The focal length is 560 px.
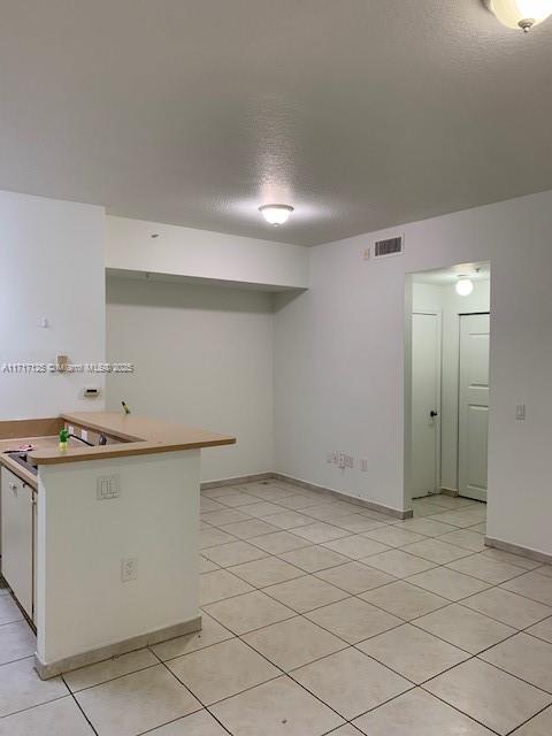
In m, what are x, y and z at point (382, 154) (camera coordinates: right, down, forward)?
(0.63, -1.26, 3.29)

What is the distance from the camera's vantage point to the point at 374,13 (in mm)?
1925

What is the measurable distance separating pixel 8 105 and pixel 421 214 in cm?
321

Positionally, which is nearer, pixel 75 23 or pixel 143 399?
pixel 75 23

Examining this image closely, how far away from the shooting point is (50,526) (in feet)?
8.46

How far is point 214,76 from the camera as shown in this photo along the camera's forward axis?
7.77 feet

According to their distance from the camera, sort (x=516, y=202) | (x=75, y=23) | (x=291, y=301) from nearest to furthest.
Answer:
(x=75, y=23), (x=516, y=202), (x=291, y=301)

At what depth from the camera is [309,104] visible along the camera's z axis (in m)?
2.62

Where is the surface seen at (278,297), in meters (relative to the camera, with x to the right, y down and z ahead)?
(0.03, -0.84, 6.62)

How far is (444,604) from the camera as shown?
3385mm

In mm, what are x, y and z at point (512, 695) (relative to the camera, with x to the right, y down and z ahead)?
(1047, 1450, 2475)

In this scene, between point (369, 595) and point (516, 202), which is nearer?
point (369, 595)

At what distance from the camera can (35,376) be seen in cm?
429

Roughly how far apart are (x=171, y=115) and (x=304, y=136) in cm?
71

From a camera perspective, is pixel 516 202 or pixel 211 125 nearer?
pixel 211 125

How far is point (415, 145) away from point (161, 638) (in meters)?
3.00

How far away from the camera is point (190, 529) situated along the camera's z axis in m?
3.00

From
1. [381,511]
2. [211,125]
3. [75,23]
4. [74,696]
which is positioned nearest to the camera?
[75,23]

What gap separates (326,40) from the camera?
2.09 meters

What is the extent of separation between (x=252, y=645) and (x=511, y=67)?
2.93 metres

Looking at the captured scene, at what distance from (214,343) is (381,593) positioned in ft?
11.5

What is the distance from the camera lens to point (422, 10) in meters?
1.92

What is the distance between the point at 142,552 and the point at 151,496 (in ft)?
0.93
